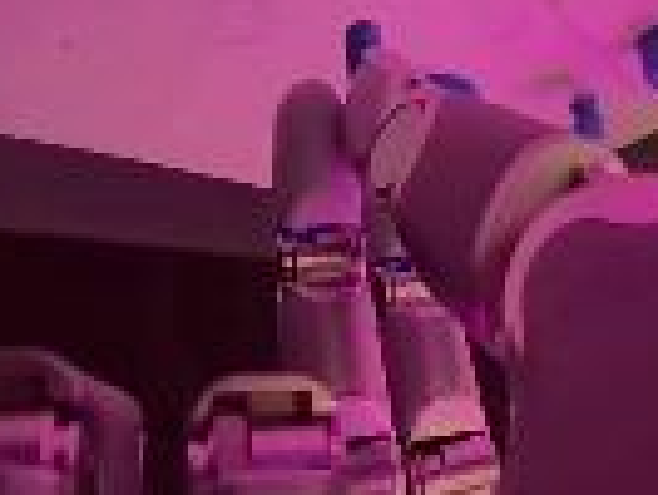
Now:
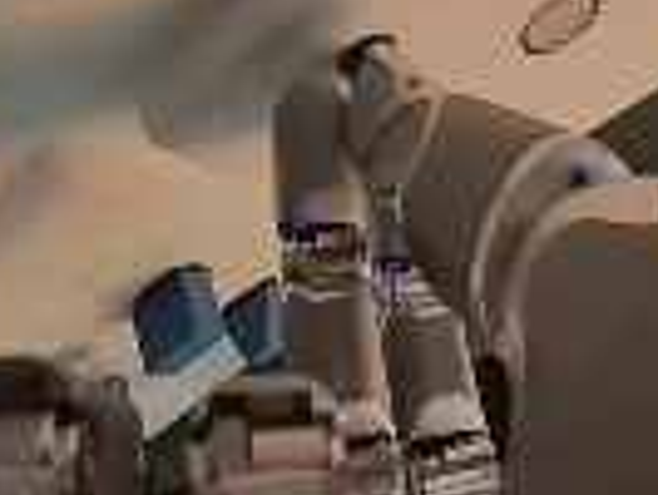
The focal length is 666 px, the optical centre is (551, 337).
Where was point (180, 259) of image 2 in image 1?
out of view
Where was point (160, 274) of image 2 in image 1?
[655, 20]
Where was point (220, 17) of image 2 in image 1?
out of view
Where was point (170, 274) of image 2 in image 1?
out of view
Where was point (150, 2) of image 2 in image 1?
out of view
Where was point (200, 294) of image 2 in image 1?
out of view
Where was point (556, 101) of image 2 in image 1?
out of view
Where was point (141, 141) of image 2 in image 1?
out of view
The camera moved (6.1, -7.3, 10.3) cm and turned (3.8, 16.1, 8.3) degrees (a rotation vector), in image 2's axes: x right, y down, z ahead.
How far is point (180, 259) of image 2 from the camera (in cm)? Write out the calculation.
Same point in image 1: out of view, so can't triangulate
Depth ≈ 16.2 cm
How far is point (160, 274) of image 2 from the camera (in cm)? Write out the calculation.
Same point in image 1: (655, 20)
Lens distortion: too large to triangulate
Depth ≈ 16.3 cm
